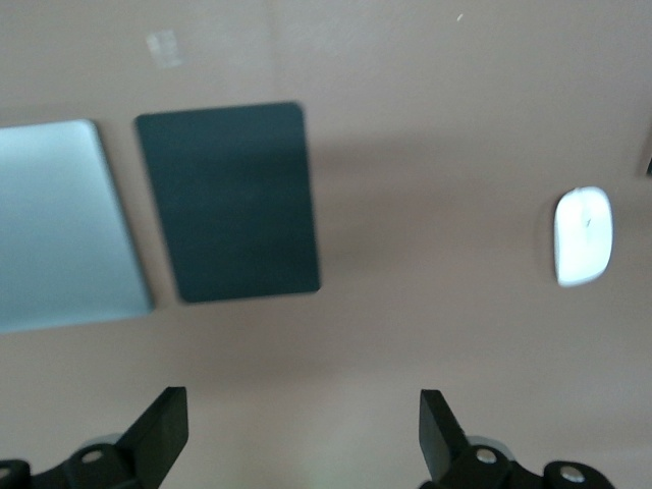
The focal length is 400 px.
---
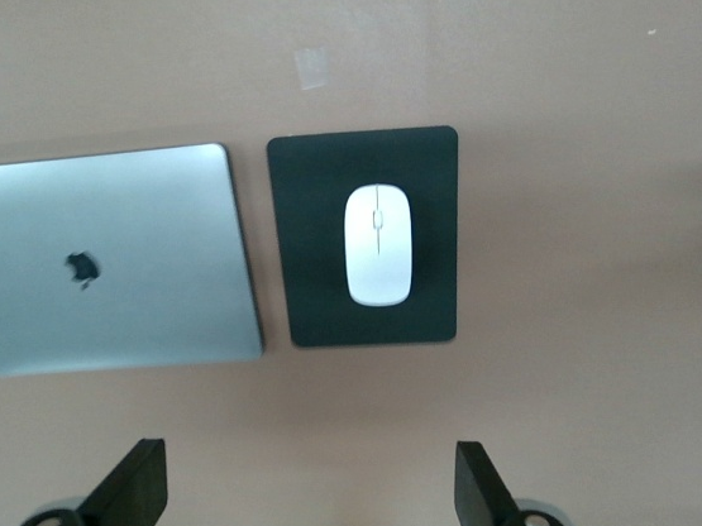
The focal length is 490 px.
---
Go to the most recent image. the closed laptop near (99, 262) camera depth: 454 mm.
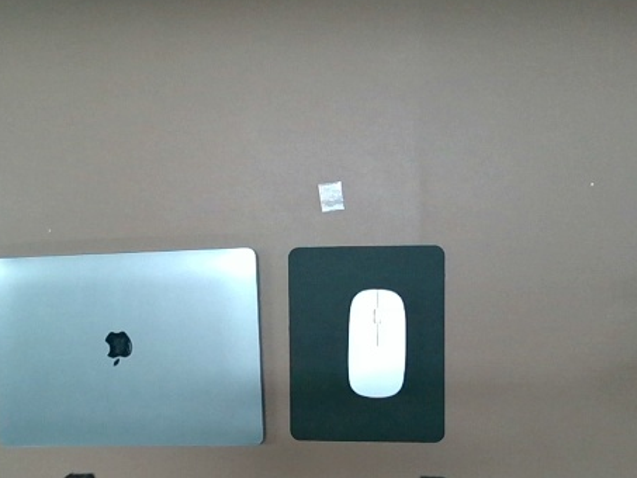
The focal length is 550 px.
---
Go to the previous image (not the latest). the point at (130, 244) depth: 446 mm.
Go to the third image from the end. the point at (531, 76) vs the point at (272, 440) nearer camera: The point at (531, 76).
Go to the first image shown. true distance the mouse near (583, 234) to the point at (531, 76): 182 mm.
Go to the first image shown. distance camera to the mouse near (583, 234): 434 mm.
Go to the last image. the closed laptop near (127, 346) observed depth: 575 mm.
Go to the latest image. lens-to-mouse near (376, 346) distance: 571 mm.
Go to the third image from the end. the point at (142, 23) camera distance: 343 mm.
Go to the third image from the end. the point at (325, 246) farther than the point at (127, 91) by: 72 mm.
